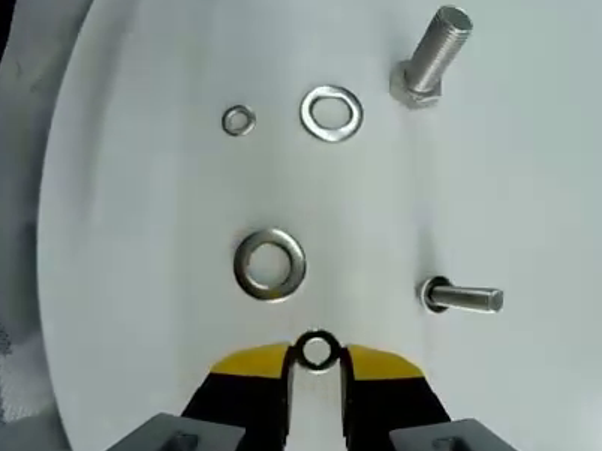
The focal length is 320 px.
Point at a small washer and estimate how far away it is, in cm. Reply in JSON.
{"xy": [238, 111], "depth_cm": 17.0}
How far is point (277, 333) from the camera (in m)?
0.148
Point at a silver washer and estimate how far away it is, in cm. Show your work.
Position in the image: (325, 92)
Endpoints: (301, 113), (361, 113)
Apparent span = 361 - 301 = 60 px
Physical span ≈ 3.3 cm
Depth = focal length × physical span / apparent span = 320 × 3.3 / 60 = 17.6 cm
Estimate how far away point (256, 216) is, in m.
0.159
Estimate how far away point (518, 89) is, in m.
0.181
